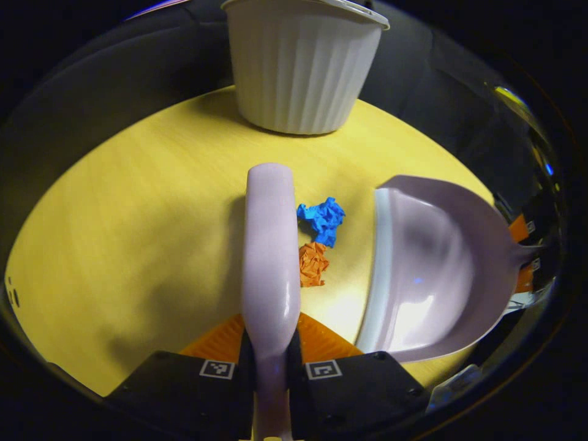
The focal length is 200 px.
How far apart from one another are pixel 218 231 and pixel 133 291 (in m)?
0.109

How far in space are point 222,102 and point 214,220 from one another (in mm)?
254

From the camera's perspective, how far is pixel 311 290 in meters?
0.157

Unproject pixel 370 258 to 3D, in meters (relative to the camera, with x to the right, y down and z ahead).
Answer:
(0.076, 0.041, 0.179)

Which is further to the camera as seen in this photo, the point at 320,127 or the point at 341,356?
the point at 320,127

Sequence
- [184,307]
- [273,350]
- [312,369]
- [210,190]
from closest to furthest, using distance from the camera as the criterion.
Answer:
[312,369]
[273,350]
[184,307]
[210,190]

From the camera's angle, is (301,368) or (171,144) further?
(171,144)

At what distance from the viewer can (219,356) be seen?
7.0cm

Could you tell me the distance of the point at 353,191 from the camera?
8.38 inches

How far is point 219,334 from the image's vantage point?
9.1 centimetres

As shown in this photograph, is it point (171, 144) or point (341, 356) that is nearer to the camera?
point (341, 356)

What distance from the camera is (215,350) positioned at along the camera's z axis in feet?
0.245

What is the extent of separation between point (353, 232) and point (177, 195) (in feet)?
0.605

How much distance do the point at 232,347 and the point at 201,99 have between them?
1.307 ft

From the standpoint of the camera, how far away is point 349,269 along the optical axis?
0.563 ft

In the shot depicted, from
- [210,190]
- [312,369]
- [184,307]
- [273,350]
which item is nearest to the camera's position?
[312,369]

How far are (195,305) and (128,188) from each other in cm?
17.1

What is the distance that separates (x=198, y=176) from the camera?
0.189 meters

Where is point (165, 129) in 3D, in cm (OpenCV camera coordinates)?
(-18.5, -15.8, 21.6)

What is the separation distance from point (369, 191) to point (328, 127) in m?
0.112

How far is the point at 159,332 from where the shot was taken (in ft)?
0.372

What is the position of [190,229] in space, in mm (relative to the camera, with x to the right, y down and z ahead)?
(-95, 9, 162)

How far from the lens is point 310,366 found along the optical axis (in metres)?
0.064
